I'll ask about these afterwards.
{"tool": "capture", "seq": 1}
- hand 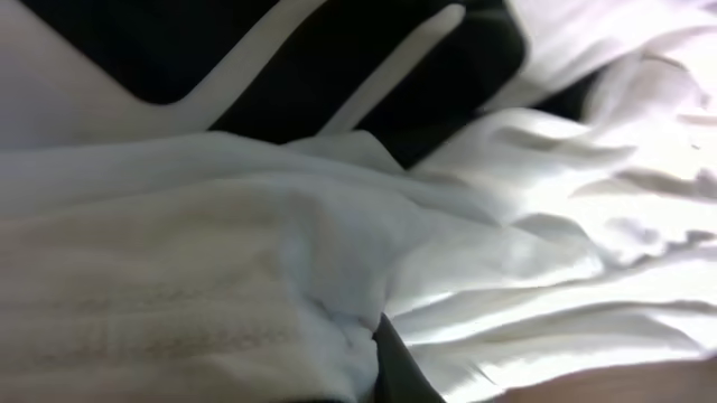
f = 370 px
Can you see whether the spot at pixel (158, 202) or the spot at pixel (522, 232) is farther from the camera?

the spot at pixel (522, 232)

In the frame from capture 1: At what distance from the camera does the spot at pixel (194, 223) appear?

7.5 centimetres

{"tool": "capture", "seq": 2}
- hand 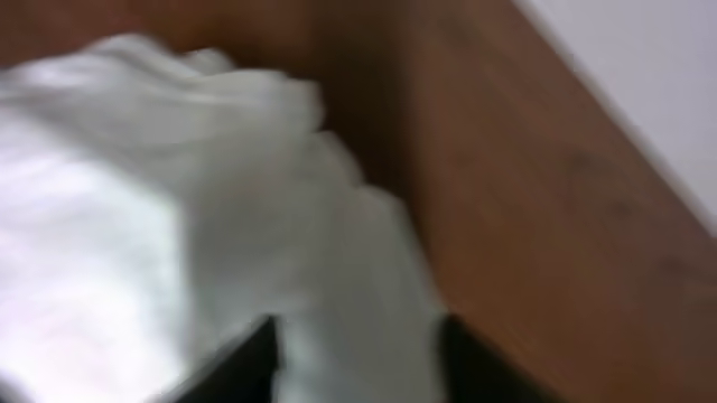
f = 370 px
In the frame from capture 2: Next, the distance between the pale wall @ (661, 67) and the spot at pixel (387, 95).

26.8 centimetres

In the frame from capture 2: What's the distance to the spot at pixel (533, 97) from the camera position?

41.2 centimetres

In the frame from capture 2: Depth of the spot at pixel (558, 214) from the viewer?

40.9 centimetres

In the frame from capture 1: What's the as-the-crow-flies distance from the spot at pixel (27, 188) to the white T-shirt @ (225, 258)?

4.2 centimetres

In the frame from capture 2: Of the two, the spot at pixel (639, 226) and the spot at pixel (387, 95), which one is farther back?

the spot at pixel (639, 226)

